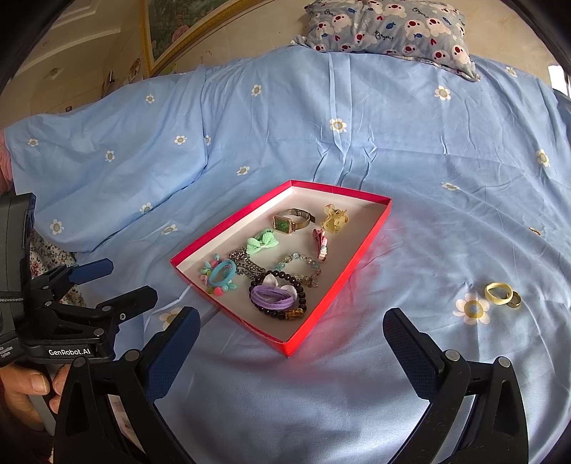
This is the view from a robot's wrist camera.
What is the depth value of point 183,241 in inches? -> 16.1
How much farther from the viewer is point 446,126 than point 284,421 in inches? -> 10.5
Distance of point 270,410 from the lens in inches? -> 5.0
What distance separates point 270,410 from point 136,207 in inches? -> 27.4
